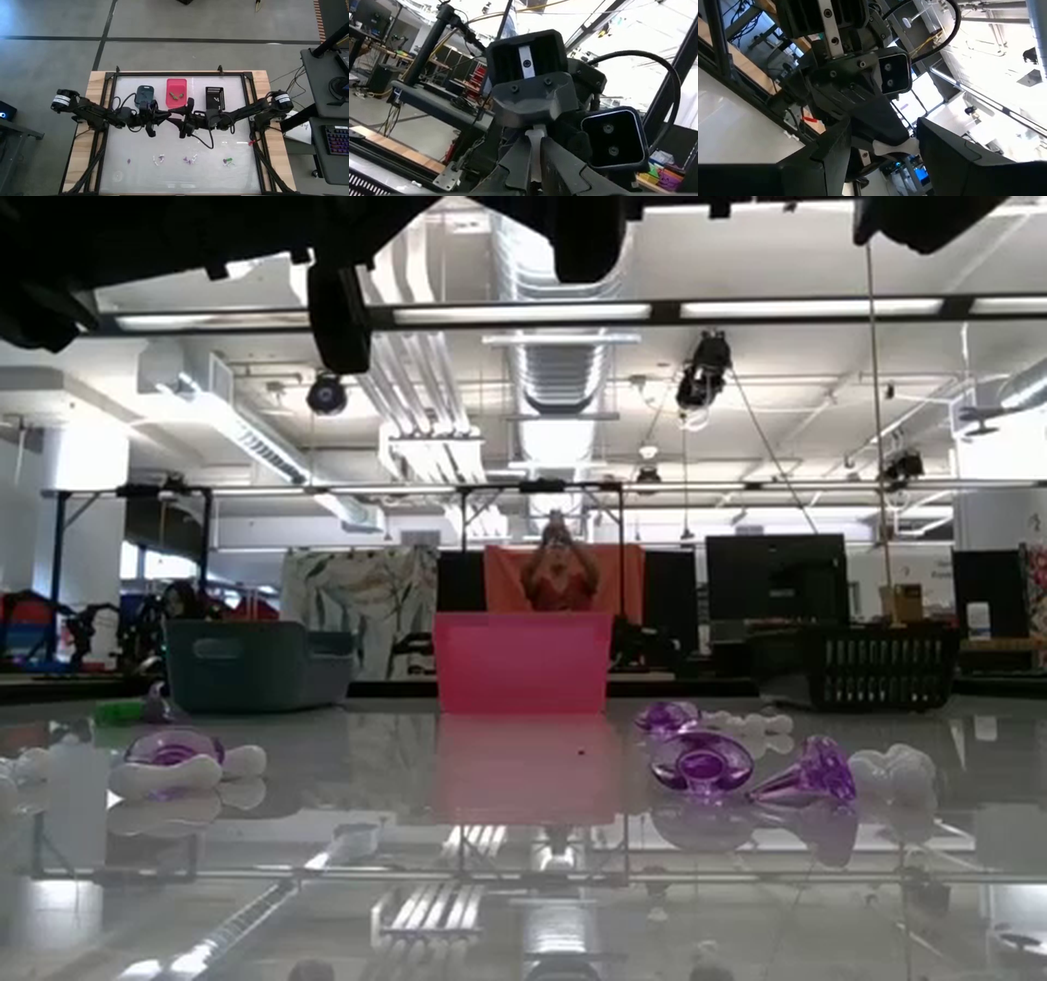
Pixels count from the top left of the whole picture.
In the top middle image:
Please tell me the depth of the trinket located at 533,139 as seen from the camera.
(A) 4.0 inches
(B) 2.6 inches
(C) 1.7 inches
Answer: (A) 4.0 inches
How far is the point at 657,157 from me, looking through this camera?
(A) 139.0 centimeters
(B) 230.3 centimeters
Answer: (B) 230.3 centimeters
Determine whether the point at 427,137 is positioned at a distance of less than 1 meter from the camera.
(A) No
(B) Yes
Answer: (A) No
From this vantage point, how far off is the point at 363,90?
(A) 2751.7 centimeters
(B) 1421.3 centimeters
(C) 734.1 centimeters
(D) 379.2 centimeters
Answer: (D) 379.2 centimeters
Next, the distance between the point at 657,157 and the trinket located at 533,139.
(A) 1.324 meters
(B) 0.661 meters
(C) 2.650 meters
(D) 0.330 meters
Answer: (C) 2.650 meters
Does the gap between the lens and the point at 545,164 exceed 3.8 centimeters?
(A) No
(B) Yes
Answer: (B) Yes
